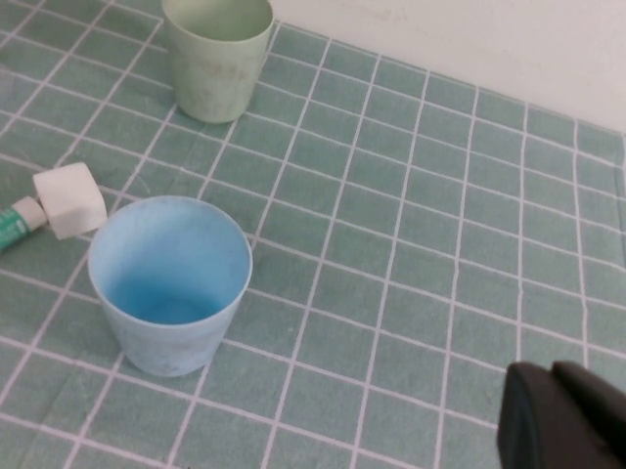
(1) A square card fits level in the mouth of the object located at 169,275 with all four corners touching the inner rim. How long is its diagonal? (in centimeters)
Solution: 7.4
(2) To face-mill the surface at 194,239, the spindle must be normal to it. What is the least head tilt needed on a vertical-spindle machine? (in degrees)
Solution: 81
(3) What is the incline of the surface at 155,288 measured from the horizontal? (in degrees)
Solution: 77
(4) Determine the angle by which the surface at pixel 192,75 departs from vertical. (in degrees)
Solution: 9
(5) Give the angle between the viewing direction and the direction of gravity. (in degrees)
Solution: 39
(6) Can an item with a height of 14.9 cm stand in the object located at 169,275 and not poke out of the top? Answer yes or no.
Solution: no
